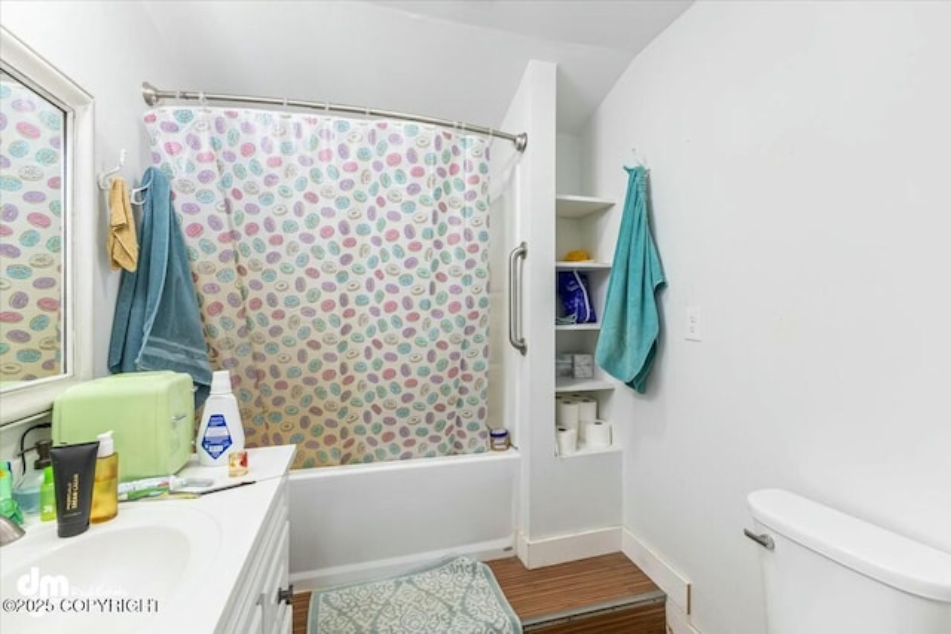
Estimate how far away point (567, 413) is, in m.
1.81
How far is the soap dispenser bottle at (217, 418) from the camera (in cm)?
105.1
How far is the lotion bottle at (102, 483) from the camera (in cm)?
75.1
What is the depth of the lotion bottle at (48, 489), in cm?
73.1
